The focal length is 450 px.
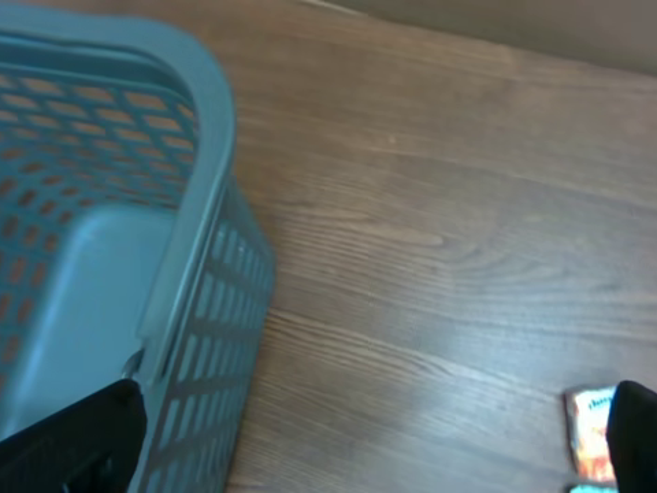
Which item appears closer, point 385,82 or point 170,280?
point 170,280

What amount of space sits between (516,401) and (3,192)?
0.51 meters

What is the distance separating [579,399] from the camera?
0.39 metres

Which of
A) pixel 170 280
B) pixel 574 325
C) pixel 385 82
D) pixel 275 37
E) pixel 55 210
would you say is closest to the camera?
pixel 170 280

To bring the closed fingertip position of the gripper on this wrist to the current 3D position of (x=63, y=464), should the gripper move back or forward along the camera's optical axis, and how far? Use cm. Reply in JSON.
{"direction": "back", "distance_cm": 1.9}

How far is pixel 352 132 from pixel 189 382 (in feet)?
1.14

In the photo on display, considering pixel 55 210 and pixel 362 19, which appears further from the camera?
pixel 362 19

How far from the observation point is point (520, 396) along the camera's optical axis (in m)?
0.42

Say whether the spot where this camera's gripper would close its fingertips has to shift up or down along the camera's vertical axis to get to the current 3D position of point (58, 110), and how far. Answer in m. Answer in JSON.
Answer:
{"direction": "up", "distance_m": 0.127}

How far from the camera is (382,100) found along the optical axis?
52.3 centimetres

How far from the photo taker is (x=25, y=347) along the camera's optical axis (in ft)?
1.51

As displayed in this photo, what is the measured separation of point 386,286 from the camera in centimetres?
46.5

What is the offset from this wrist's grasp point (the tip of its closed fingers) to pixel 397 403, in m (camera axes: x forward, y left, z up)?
(0.339, -0.061, -0.121)

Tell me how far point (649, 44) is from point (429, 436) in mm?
485

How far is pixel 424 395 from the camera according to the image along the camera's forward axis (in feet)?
1.41

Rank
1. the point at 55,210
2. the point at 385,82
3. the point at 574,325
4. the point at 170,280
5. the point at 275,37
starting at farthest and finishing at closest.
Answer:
the point at 275,37 → the point at 385,82 → the point at 55,210 → the point at 574,325 → the point at 170,280

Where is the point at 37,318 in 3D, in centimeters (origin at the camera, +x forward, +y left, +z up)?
(46.8, 28.8, -7.2)

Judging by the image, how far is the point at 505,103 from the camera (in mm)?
499

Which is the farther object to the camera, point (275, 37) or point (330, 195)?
point (275, 37)

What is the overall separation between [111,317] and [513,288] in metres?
0.41

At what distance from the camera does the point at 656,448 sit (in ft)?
0.22

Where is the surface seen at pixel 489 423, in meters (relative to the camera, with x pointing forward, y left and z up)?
(0.415, -0.156, -0.171)

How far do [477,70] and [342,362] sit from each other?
371 mm

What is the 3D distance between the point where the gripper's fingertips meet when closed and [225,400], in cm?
29.1

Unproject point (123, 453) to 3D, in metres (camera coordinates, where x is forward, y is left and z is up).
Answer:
(0.092, 0.041, -0.042)

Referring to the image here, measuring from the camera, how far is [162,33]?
230 millimetres

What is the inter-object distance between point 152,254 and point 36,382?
0.16 metres
